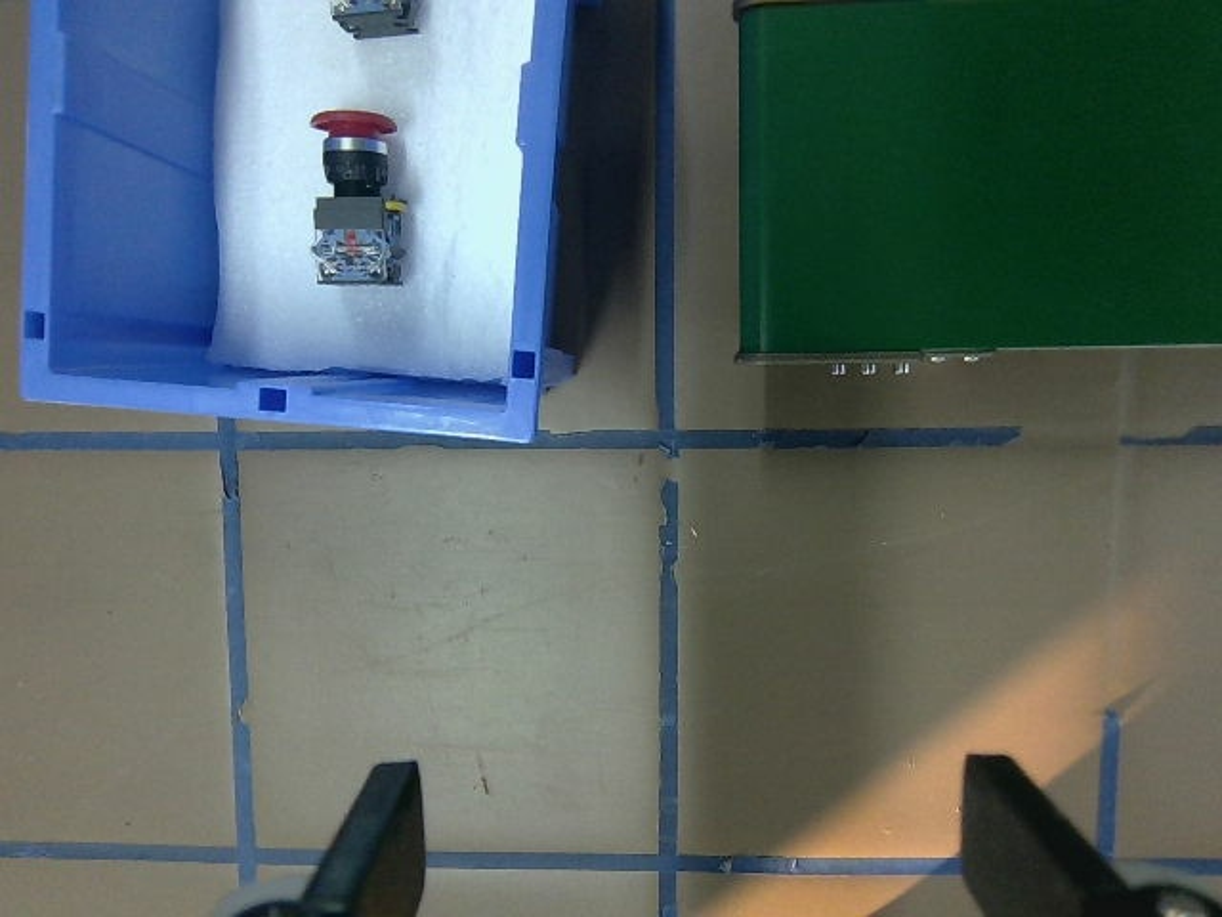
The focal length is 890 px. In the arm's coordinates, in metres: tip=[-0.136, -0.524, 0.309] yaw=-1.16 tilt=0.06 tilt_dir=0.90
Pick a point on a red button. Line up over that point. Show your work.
Red button: at (356, 201)
Where the gripper would land: (661, 533)
Offset right in the image ~ -0.138 m
Offset up in the image ~ 0.166 m
Image right, in the arm's axes = (cos(yaw), sin(yaw)) = (cos(-1.16), sin(-1.16)) = (0.399, -0.917)
Image up, in the arm's axes = (-sin(yaw), cos(yaw)) = (0.917, 0.399)
Move = offset right * image right + offset up * image up = -0.138 * (0.399, -0.917) + 0.166 * (0.917, 0.399) = (0.097, 0.193) m
Target = tip + move = (-0.136, -0.524) + (0.097, 0.193) = (-0.039, -0.331) m
Length of the move = sqrt(0.097**2 + 0.193**2) = 0.216 m
Lined up before the move (within 0.02 m)? 0.216 >= 0.02, so no
